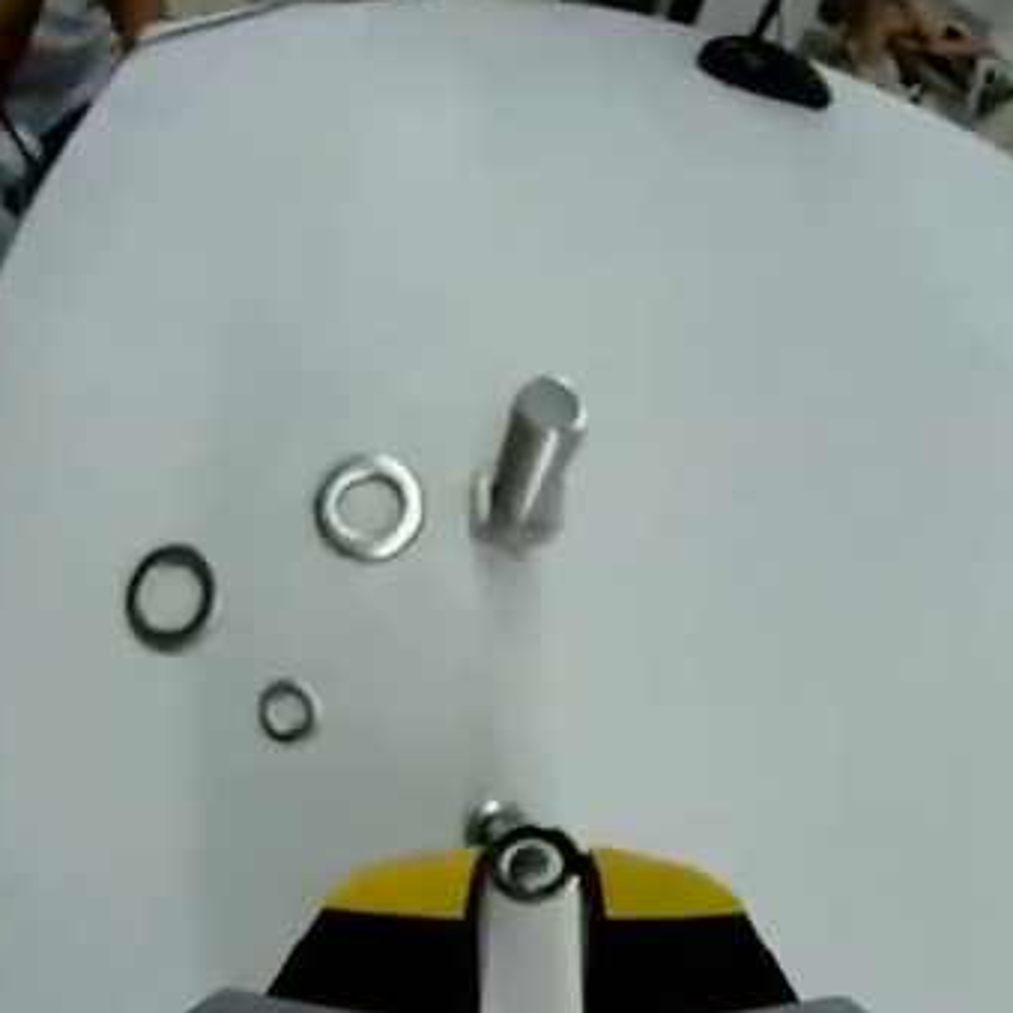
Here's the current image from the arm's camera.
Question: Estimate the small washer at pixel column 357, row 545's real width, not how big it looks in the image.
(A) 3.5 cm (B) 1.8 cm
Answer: (A) 3.5 cm

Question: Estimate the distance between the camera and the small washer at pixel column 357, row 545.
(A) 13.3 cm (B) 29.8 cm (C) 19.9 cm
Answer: (C) 19.9 cm

